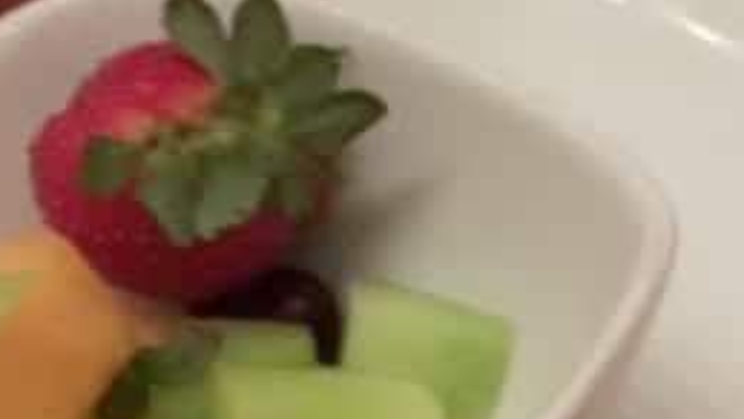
[request] Please work out how wide the strawberry is. In centimetres, please. A rough figure will do.
[reply] Around 4 centimeters
[request] What depth does the camera see the strawberry at in centimetres? A rough figure will do.
[reply] Around 52 centimeters
